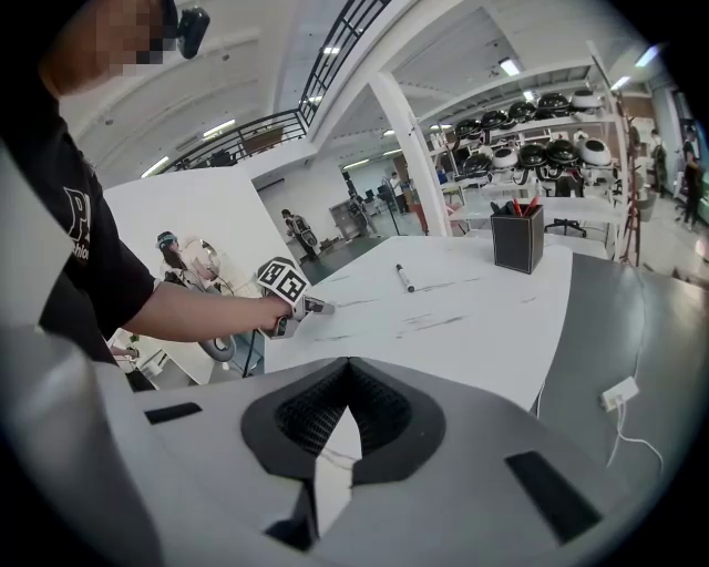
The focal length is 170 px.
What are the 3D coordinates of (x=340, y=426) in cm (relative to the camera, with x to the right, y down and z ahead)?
(-1.5, 20.7, 18.8)

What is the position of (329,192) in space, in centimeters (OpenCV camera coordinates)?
(-63.3, -252.8, 456.0)

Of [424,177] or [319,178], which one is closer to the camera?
[424,177]

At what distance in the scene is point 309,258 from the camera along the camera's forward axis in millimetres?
4759

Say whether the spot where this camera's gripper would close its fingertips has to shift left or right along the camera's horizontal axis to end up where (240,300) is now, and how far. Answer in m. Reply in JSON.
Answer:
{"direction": "left", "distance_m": 0.218}

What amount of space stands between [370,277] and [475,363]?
1.304ft

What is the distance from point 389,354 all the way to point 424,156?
2.346 meters

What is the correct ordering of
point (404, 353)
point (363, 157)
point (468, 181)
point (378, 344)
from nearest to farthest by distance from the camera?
point (404, 353), point (378, 344), point (468, 181), point (363, 157)

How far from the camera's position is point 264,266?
1680 mm

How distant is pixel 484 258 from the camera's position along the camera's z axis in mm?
355

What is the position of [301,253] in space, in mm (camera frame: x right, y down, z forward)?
(-1413, -729, 4655)

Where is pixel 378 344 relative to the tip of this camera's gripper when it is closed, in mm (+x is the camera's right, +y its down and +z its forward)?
(57, 70, 189)

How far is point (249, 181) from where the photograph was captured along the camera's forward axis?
6.018ft

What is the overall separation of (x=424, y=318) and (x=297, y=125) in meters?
5.195

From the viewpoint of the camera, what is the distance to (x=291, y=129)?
3252mm

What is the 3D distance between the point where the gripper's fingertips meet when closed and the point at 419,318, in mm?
245

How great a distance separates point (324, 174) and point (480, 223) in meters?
4.163

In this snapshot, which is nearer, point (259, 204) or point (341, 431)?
point (341, 431)

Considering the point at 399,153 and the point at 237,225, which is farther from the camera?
the point at 399,153

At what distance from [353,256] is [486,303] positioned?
10.605 feet

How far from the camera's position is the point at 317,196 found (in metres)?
4.442

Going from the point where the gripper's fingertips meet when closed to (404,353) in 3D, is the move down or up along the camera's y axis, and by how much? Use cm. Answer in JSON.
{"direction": "down", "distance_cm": 7.1}

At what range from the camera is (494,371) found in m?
0.161

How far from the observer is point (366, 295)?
18.34 inches

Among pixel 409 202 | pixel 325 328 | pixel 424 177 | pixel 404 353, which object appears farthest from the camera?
pixel 409 202

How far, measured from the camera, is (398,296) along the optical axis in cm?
39.7

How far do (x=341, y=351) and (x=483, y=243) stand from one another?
48.6cm
